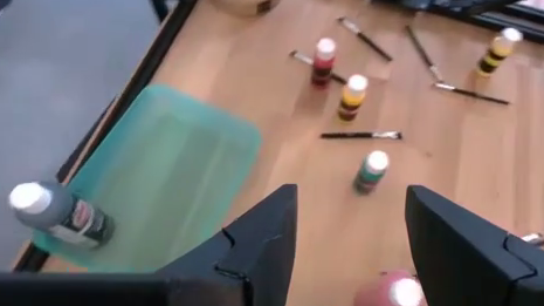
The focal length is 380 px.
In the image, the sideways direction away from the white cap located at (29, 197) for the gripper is right.
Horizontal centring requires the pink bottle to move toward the left.
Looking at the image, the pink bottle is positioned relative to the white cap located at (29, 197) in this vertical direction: down.
